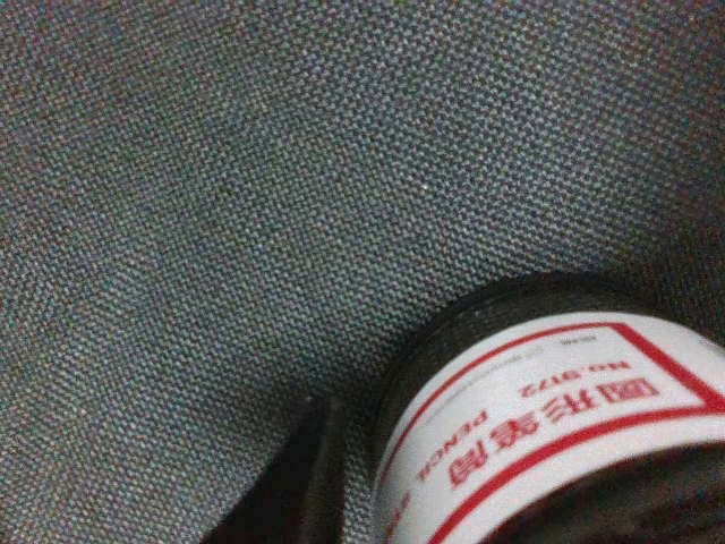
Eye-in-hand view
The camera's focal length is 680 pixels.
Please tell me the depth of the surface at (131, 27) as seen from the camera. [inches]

Roughly 5.4in from the viewpoint.

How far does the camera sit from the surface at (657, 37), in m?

0.135m, roughly.

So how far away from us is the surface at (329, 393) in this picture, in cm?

15.0cm.

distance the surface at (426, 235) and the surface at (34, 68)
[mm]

It's about 85mm.

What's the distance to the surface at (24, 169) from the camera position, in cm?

It's about 14.2cm away.

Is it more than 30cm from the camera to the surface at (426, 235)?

no

